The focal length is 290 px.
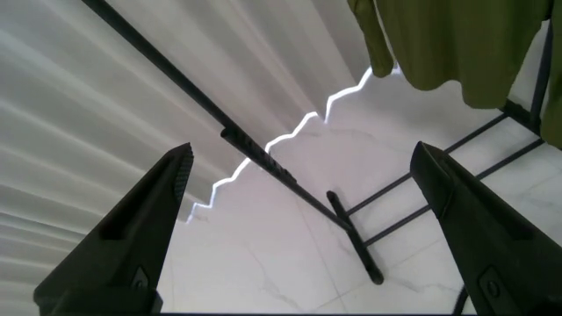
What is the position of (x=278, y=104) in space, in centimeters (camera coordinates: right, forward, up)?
(0.1, 136.6, 25.9)

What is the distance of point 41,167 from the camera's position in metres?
1.144

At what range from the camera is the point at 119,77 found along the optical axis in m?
1.034

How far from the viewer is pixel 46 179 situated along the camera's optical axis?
3.917ft

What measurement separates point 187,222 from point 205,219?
139mm

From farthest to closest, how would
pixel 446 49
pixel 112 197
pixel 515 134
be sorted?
pixel 112 197 → pixel 515 134 → pixel 446 49

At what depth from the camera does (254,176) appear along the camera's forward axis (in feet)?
4.946

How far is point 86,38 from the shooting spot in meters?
0.915

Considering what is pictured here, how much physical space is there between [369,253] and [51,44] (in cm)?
126.6

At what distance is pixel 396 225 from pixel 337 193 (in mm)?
272

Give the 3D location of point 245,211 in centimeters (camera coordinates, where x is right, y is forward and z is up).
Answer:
(-16.6, 143.7, -26.6)

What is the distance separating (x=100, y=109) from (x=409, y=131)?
1.228m

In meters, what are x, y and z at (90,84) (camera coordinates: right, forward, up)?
(-0.669, 1.008, 0.265)

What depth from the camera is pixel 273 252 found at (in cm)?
124.7

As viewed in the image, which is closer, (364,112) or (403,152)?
(403,152)

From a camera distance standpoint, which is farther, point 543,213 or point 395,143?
point 395,143

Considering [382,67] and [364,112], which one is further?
[364,112]

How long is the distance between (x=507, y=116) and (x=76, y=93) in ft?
5.028

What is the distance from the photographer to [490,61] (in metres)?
0.580

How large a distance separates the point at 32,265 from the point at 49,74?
119.8 cm

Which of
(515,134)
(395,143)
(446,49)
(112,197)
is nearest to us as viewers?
(446,49)

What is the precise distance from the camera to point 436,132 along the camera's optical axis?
3.663 ft

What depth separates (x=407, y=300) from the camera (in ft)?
2.965
